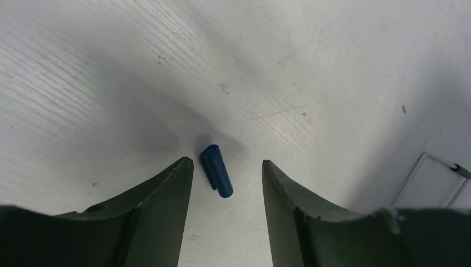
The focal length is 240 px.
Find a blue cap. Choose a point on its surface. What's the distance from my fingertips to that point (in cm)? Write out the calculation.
Where the fingertips would meet: at (225, 164), depth ≈ 14.9 cm
Blue cap: at (211, 161), depth ≈ 16.2 cm
Ahead = object depth − fingertip depth = 16.2 − 14.9 = 1.3 cm
Right of the fingertips ≈ -1.0 cm
Down from the fingertips ≈ 0.0 cm
Total distance = √(ahead² + right² + down²) = √(1.3² + (-1.0)² + 0.0²) = 1.6 cm
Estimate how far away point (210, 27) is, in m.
0.14
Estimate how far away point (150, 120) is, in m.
0.14
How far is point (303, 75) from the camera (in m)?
0.17
